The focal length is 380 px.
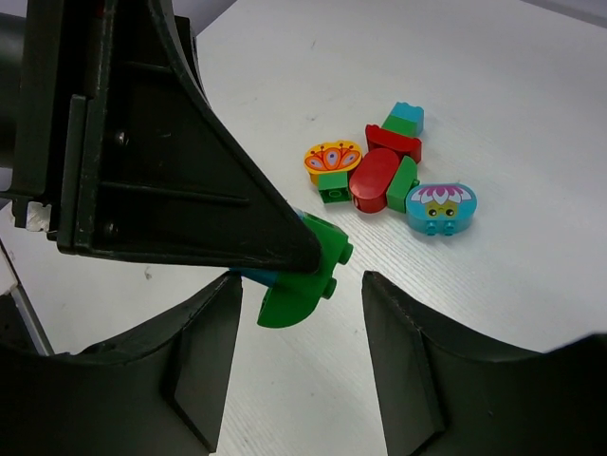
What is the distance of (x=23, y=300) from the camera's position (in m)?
0.468

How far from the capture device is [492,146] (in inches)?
15.30

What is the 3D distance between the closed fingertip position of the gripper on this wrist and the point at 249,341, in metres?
0.245

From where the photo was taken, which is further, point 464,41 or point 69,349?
point 464,41

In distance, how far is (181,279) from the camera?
0.420 metres

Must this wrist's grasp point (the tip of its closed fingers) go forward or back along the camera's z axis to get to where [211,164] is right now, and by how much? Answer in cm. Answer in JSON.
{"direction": "back", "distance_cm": 2.1}

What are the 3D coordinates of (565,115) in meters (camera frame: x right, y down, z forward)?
(0.274, -0.115, 0.382)

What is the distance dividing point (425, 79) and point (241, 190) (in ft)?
1.298

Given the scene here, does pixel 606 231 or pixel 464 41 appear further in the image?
pixel 464 41

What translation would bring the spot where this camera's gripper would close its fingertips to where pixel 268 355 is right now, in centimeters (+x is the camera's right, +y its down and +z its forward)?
(-3.0, 10.4, 21.1)

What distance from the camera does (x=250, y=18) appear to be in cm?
58.4

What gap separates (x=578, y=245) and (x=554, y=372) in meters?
0.363

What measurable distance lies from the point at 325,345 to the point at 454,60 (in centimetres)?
36.6

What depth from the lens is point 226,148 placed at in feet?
0.418

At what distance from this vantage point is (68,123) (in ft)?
0.375

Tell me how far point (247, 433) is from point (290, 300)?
25.2 cm

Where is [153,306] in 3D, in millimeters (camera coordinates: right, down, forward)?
(-164, 89, 415)

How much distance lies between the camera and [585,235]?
330 millimetres

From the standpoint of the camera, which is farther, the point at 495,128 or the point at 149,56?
the point at 495,128

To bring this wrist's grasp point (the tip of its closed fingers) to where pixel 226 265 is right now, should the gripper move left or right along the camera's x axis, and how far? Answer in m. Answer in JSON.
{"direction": "left", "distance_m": 0.026}

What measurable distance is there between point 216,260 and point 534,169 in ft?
1.174

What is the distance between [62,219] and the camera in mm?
111

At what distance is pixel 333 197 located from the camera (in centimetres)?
40.2

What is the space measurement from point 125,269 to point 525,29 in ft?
1.828

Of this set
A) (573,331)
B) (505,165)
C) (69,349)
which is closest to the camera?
(573,331)

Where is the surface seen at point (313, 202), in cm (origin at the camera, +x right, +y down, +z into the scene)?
(1.5, -2.6, 41.7)

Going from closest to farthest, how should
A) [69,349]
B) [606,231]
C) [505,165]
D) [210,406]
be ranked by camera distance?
[210,406], [606,231], [505,165], [69,349]
